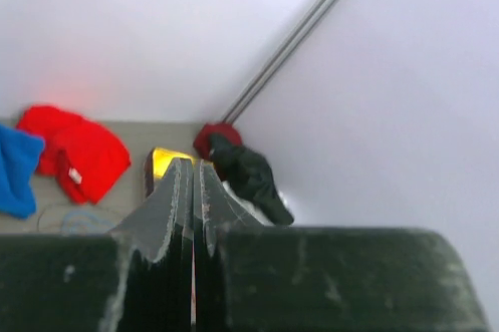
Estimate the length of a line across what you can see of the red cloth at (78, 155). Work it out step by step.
Actual size ≈ 22.5 cm
Endpoints: (25, 112), (113, 183)
Apparent size = √((113 - 25)² + (183 - 112)²) = 113 px
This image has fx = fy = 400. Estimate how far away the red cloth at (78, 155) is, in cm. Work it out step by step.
Distance = focal length × actual size / apparent size = 400 × 22.5 / 113 = 79.6 cm
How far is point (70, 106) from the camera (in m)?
0.866
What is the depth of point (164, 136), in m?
1.026
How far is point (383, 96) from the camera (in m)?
0.831
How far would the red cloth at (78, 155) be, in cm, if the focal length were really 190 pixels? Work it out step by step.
Distance = focal length × actual size / apparent size = 190 × 22.5 / 113 = 37.8 cm
